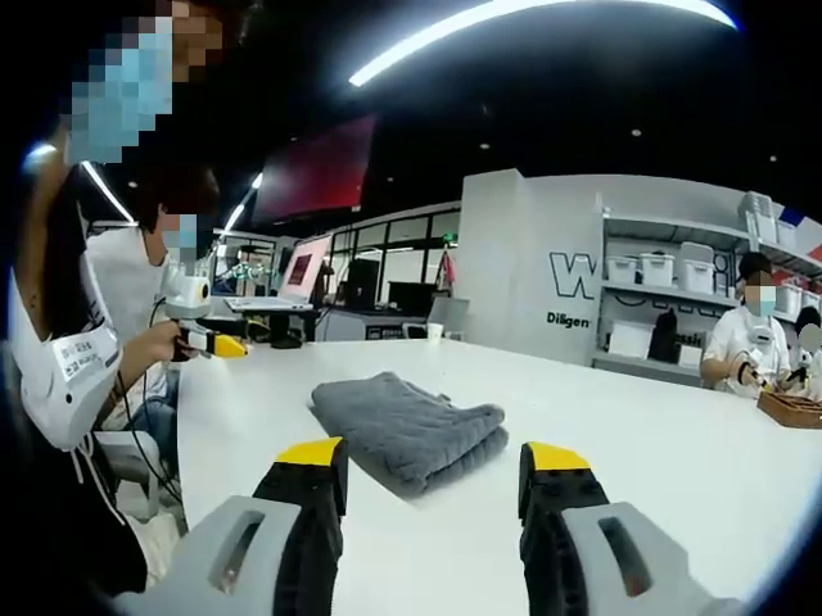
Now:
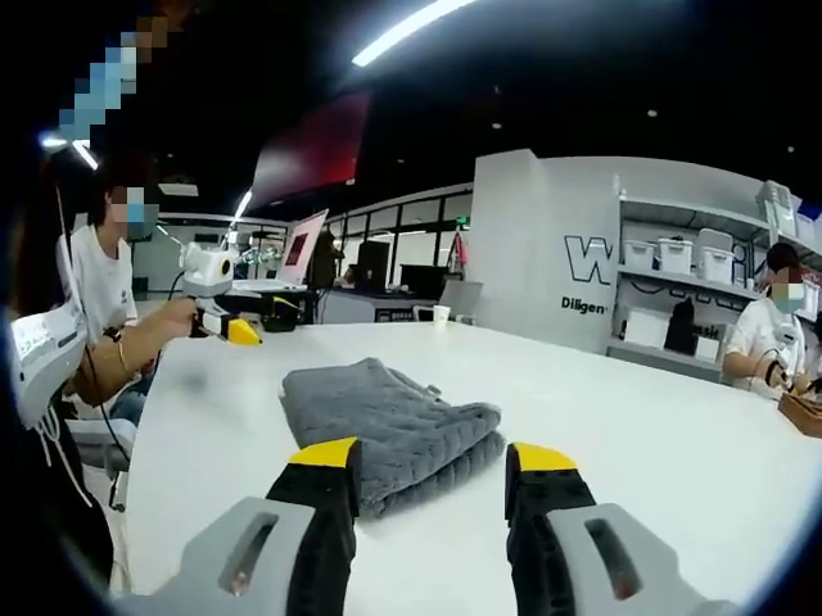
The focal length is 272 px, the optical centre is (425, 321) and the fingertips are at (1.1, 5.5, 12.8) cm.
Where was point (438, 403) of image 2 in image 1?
[450, 407]
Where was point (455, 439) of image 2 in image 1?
[473, 431]
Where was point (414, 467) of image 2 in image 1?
[447, 452]
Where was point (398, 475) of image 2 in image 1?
[437, 458]
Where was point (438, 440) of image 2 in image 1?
[460, 432]
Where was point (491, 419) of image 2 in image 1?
[497, 416]
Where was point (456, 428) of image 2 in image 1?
[472, 423]
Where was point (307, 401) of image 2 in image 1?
[341, 408]
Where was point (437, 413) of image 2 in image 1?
[451, 415]
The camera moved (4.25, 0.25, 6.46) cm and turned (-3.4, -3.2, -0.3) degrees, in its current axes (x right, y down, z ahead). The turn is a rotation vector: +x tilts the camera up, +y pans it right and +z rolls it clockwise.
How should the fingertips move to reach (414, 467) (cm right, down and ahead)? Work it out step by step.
Same point in image 1: (447, 452)
Lens distortion: too large to triangulate
Estimated depth ≈ 18.7 cm
Right of the camera ≈ -0.8 cm
Down from the camera ≈ 11.2 cm
Offset = (right, down, depth) - fingertips = (-0.8, 11.2, 18.7) - (1.1, 5.5, 12.8) = (-1.9, 5.7, 5.9) cm
Between the fingers? no
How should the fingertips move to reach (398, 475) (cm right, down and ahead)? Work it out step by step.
Same point in image 1: (437, 458)
Lens distortion: large, but it mostly cancels out here
Without the rotation = (437, 458) rotated by (3.4, 3.2, 0.3) degrees = (451, 439)
Shift in x = 451 - 398 = 53 px
Pixels from centre = 451 - 425 = 26 px
Depth = (focal length * move right - pixels from centre * move ahead) / shift = (272 * 4.25 - 26 * 6.46) / 53 = (1156 - 167.96) / 53 = 988.04 / 53 = 18.6 cm
Right of the camera ≈ -2.1 cm
Down from the camera ≈ 11.9 cm
Offset = (right, down, depth) - fingertips = (-2.1, 11.9, 18.6) - (1.1, 5.5, 12.8) = (-3.2, 6.4, 5.8) cm
Between the fingers? no
